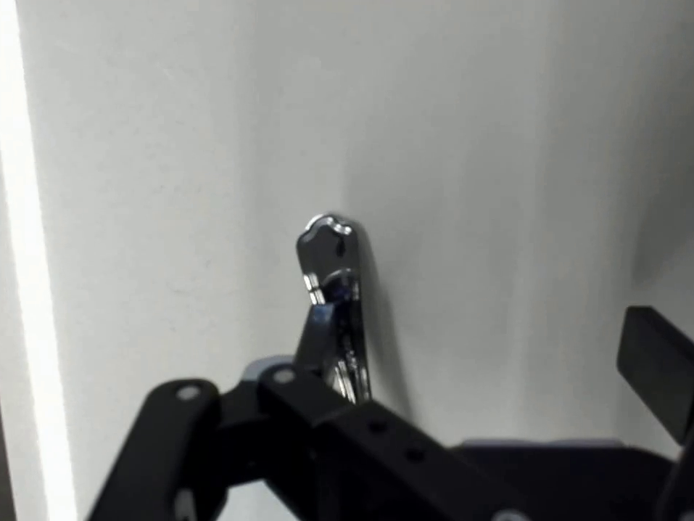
The camera depth at the spatula handle at (328, 249) is 6.8 in.
The camera depth at point (536, 408) is 7.5 in.
The camera depth at point (191, 99) is 6.5 in.
The camera depth at point (256, 29) is 6.3 in.
